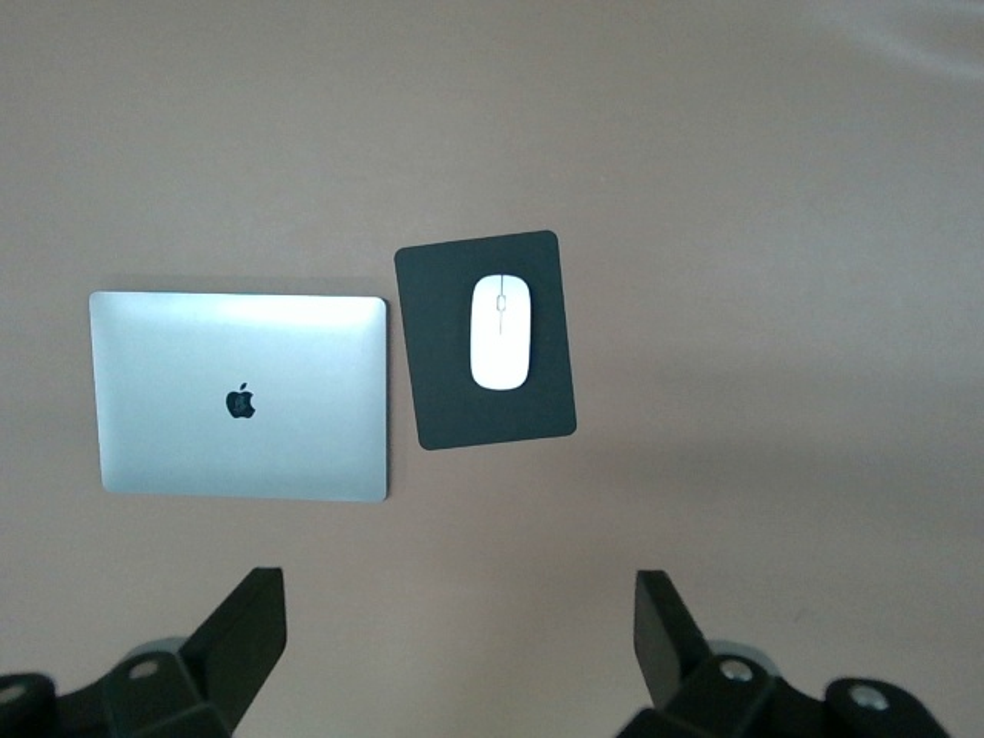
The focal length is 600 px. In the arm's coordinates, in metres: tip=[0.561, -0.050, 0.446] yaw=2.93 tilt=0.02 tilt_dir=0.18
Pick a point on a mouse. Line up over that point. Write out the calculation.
Mouse: pixel (500, 299)
Going straight down, the gripper lands at: (495, 394)
Error right in the picture ~ 0.007 m
Error up in the picture ~ 0.097 m
Picture right, in the arm's axes = (cos(yaw), sin(yaw)) = (cos(2.93), sin(2.93)) = (-0.978, 0.210)
Picture up, in the arm's axes = (-sin(yaw), cos(yaw)) = (-0.210, -0.978)
Move = error right * picture right + error up * picture up = 0.007 * (-0.978, 0.210) + 0.097 * (-0.210, -0.978) = (-0.027, -0.093) m
New position = tip + move = (0.561, -0.050) + (-0.027, -0.093) = (0.534, -0.143) m
Distance to move = sqrt((-0.027)**2 + (-0.093)**2) = 0.097 m
Lined up before the move (within 0.02 m)? 0.097 >= 0.02, so no
